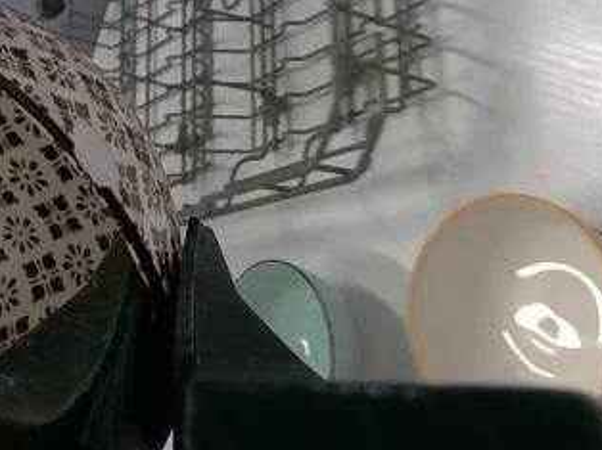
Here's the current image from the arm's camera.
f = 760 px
Q1. Tell me which of the spot at pixel x=25, y=219 and the spot at pixel x=432, y=23 is more distant from the lens. Answer in a sentence.
A1. The spot at pixel x=432, y=23 is further.

Q2. Tell me which of the spot at pixel x=468, y=146 and the spot at pixel x=102, y=238 is more distant from the lens. Answer in a sentence.
A2. The spot at pixel x=468, y=146 is further.

Q3. Tell me which of the spot at pixel x=48, y=87 and the spot at pixel x=388, y=355 is more distant from the lens. Answer in a sentence.
A3. The spot at pixel x=388, y=355 is further.

